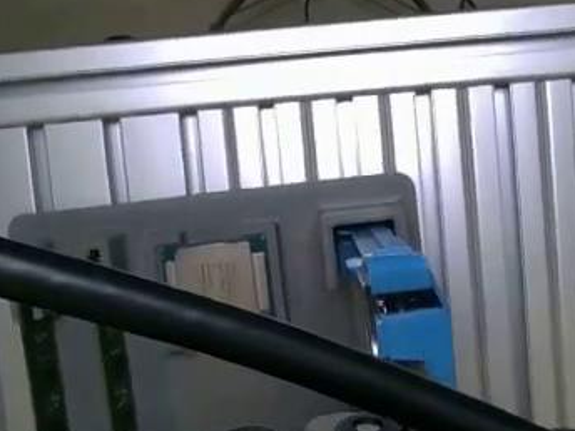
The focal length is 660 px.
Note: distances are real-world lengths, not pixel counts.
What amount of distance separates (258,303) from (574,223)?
16.6 centimetres

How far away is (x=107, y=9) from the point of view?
121.2 centimetres

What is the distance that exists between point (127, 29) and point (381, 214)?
1.008 metres

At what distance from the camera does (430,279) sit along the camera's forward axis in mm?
171

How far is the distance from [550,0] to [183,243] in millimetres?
1094

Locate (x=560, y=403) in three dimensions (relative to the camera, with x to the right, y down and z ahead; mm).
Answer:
(144, 99, 336)

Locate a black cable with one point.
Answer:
(144, 311)

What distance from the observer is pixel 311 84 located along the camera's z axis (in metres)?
0.334

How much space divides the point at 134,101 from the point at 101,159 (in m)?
0.034

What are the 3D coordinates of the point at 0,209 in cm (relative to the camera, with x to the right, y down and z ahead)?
(-14.6, -0.3, 34.9)

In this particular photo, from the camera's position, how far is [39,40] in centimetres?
122.1

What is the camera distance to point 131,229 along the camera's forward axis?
0.335m

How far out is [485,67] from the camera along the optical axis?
32.7cm

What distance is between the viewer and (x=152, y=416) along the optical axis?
0.343 meters

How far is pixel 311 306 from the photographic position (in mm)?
329
